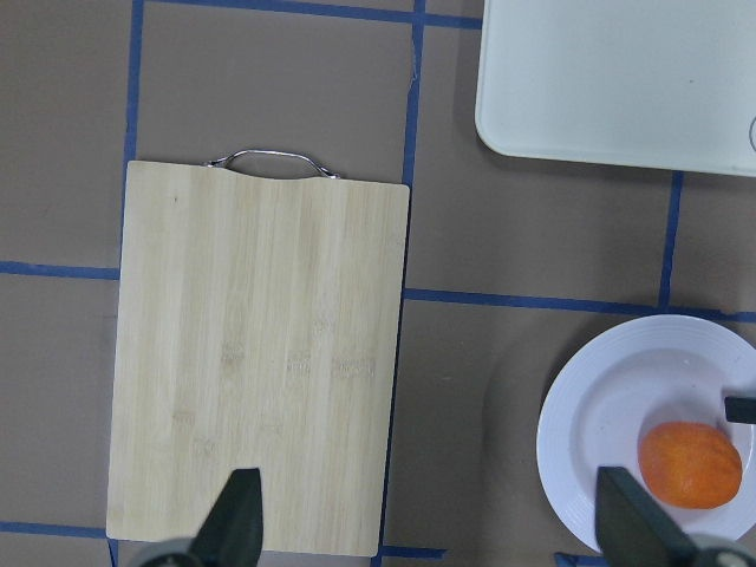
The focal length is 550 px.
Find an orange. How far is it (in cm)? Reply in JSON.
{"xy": [691, 467], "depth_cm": 43.6}
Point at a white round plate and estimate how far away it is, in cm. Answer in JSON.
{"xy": [657, 369], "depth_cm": 48.6}
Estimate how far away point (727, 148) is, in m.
0.485
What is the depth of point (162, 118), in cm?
47.2
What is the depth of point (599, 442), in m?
0.494
